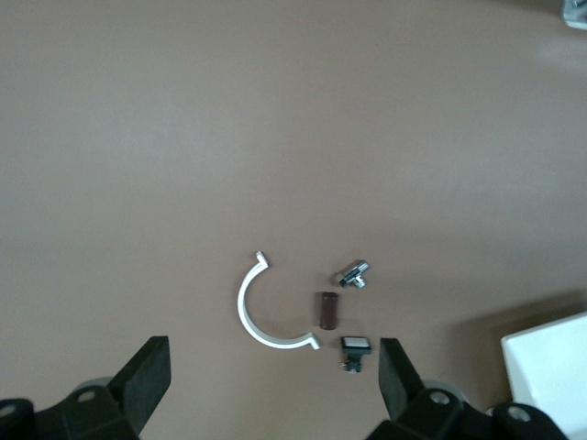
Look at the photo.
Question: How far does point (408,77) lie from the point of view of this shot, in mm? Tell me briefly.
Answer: From the lens, point (408,77) is about 596 mm away.

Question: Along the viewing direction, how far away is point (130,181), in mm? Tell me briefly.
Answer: The camera sees point (130,181) at a depth of 605 mm.

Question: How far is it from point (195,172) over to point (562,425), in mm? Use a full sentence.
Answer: Measured point to point, point (195,172) and point (562,425) are 743 mm apart.

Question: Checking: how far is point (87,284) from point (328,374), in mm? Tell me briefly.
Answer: The distance from point (87,284) to point (328,374) is 463 mm.

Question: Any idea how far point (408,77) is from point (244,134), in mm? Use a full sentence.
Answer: Taking depth into account, point (408,77) and point (244,134) are 293 mm apart.

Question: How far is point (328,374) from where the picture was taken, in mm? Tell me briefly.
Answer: The image puts point (328,374) at a depth of 654 mm.

